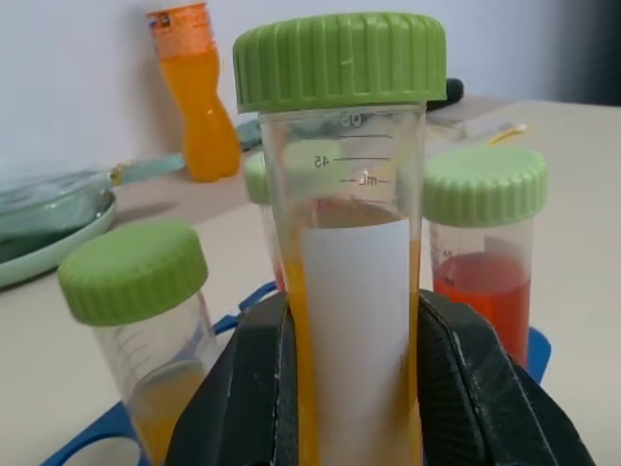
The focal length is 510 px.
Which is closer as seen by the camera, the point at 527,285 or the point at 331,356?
the point at 331,356

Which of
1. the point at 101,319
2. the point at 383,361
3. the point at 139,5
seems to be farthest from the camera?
the point at 139,5

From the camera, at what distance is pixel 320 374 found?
0.087 meters

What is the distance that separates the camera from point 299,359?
3.53 inches

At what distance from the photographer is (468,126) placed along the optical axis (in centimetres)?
61.1

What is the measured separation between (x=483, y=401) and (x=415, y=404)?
0.099 feet

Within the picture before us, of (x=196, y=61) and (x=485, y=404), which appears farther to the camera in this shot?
(x=196, y=61)

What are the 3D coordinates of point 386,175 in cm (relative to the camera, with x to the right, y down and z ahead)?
(1.2, -0.9, 8.1)

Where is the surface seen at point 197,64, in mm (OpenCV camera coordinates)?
(-115, -171, 529)

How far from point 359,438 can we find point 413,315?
24 mm

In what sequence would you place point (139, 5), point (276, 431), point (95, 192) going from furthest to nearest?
point (139, 5), point (95, 192), point (276, 431)

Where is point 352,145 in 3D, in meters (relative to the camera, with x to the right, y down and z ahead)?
(0.006, -0.013, 0.079)

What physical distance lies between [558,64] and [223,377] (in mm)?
1132

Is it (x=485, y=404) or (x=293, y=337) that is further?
(x=293, y=337)

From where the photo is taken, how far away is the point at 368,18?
7.3cm

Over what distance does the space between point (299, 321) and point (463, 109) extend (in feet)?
2.150

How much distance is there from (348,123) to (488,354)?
0.039 metres

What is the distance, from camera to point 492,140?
54.5cm

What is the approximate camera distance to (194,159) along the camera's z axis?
0.568m

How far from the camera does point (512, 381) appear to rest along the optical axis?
67 mm

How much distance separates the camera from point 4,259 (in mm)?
418

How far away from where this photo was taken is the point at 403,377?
8.8 cm

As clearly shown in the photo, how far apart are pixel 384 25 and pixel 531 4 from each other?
39.62 inches
